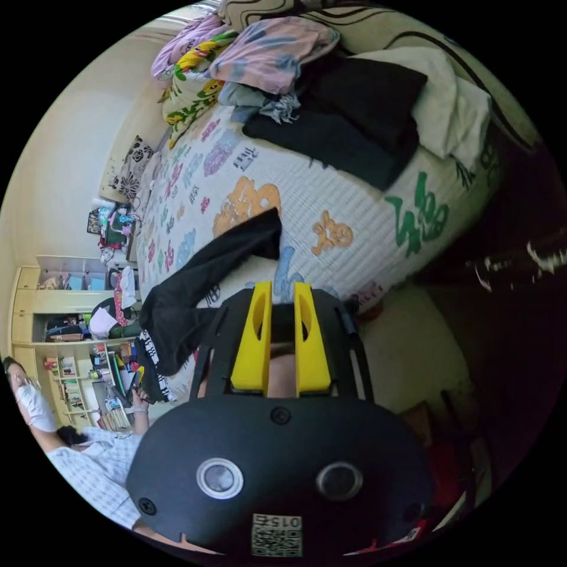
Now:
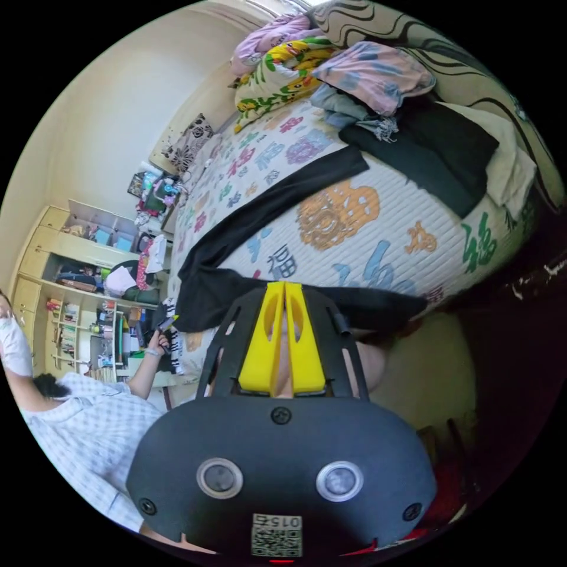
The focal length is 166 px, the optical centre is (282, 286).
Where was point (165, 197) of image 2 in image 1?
[122, 228]
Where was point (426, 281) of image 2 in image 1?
[350, 282]
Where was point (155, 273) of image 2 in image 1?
[130, 306]
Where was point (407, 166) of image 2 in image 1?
[312, 144]
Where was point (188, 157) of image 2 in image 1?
[134, 183]
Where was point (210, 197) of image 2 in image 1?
[155, 223]
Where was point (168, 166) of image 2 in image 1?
[118, 197]
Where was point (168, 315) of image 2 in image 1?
[147, 348]
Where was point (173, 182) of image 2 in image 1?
[127, 210]
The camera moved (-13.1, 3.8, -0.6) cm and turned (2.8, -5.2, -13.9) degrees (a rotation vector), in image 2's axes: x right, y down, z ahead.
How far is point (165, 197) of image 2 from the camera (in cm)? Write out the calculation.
Match in image 1: (122, 228)
Lens distortion: too large to triangulate
Estimated depth ≈ 154.3 cm
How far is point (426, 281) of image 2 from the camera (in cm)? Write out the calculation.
Match in image 1: (350, 282)
Lens distortion: too large to triangulate
Estimated depth ≈ 21.6 cm
